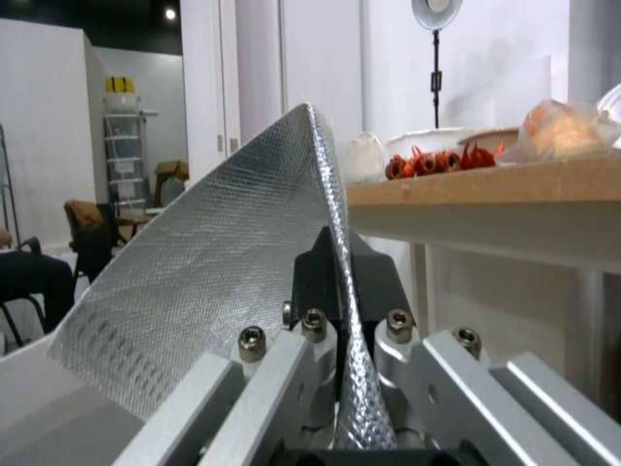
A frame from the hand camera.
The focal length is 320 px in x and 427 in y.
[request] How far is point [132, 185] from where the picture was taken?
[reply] ~368.6 centimeters
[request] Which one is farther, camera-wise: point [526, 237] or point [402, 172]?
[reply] point [402, 172]
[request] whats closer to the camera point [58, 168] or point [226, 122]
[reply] point [226, 122]
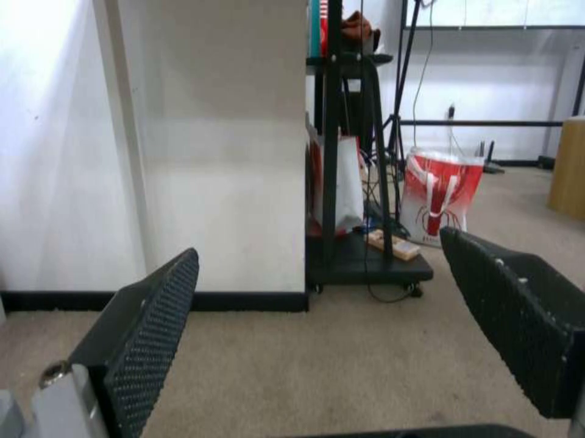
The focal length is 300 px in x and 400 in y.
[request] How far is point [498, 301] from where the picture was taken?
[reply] ~8.8 centimeters
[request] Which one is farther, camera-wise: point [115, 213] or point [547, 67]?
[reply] point [547, 67]
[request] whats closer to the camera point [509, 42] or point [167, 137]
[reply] point [167, 137]
